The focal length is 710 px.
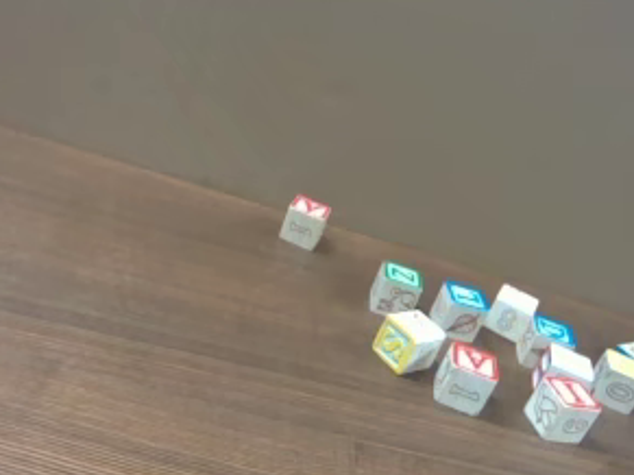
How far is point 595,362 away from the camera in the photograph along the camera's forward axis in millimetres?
562

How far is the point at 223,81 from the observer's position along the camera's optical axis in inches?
23.37

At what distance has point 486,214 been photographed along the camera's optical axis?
643 millimetres

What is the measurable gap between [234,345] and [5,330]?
0.129m

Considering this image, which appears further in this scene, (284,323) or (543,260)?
(543,260)

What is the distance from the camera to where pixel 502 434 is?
0.432 meters

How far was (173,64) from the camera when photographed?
58.8cm

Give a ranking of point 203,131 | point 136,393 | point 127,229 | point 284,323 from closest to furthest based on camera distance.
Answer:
point 136,393 → point 284,323 → point 127,229 → point 203,131

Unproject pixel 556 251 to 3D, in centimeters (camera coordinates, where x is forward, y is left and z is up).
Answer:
(65.7, -22.0, -1.4)

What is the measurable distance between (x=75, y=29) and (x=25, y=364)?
0.328 m

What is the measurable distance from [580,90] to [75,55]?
1.361 ft

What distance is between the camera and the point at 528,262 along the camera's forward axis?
2.174 feet

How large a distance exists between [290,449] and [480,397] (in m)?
0.140

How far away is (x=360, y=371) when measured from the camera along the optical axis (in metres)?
0.442

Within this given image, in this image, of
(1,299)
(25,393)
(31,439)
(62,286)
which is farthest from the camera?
(62,286)

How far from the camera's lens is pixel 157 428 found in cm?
34.0

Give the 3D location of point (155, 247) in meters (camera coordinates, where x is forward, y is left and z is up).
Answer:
(0.496, 0.114, -0.007)

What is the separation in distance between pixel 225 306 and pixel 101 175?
0.189 metres

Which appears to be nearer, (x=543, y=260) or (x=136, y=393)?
(x=136, y=393)

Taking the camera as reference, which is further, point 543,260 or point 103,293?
point 543,260

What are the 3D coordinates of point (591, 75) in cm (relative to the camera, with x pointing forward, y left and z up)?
(58.8, -22.2, 13.1)

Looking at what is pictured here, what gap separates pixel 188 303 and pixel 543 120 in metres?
0.343

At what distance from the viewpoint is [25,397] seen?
1.078 ft
